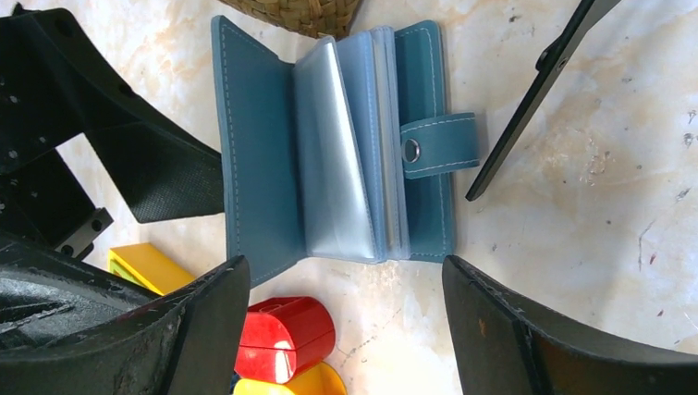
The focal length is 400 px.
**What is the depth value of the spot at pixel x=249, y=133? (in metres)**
0.16

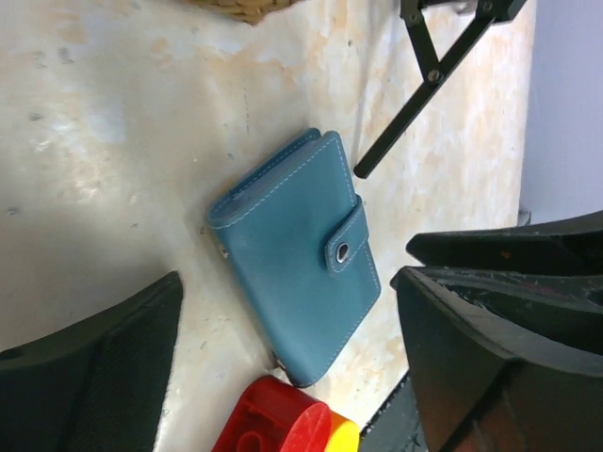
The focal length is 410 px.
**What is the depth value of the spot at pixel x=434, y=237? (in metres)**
0.21

